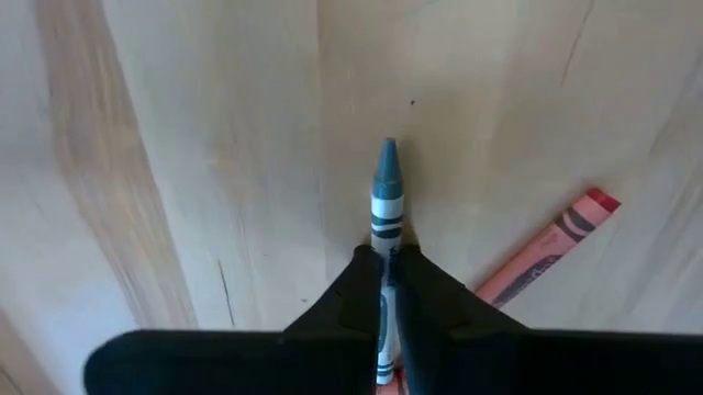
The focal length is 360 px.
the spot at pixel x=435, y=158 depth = 83 mm
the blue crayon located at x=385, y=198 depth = 84 mm
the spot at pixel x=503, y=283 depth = 103 mm
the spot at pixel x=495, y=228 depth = 94 mm
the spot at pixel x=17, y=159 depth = 75 mm
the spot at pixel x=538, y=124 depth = 80 mm
